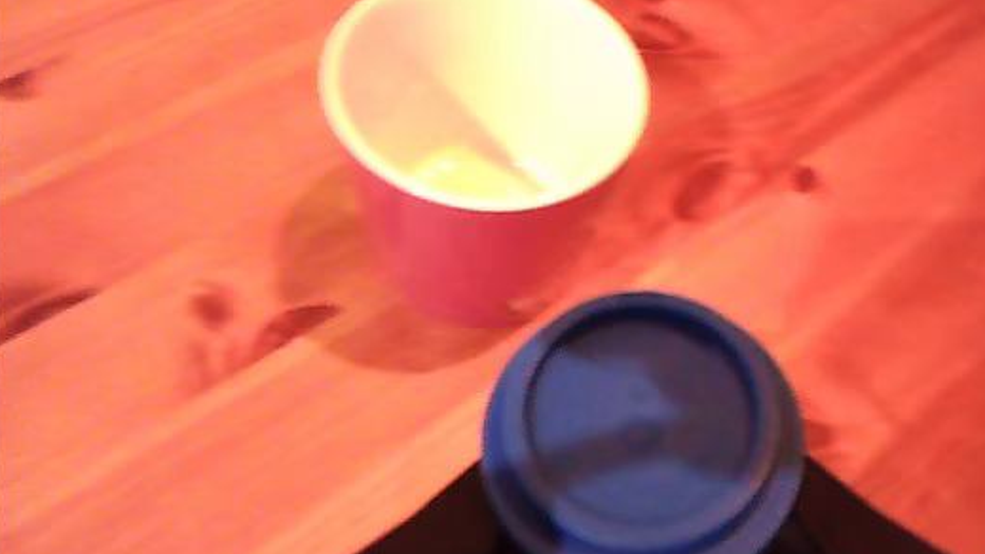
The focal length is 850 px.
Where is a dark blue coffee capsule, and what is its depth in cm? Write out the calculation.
Position in the image: (642, 433)
Edges: (483, 444), (801, 444)
Span in the image = 801 - 483 = 318 px
Real span: about 3.5 cm
Distance = focal length * real span / span in the image = 850 * 3.5 / 318 = 9.4 cm
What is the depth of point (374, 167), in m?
0.20
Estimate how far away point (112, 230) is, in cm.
26.8
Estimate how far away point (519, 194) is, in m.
0.29
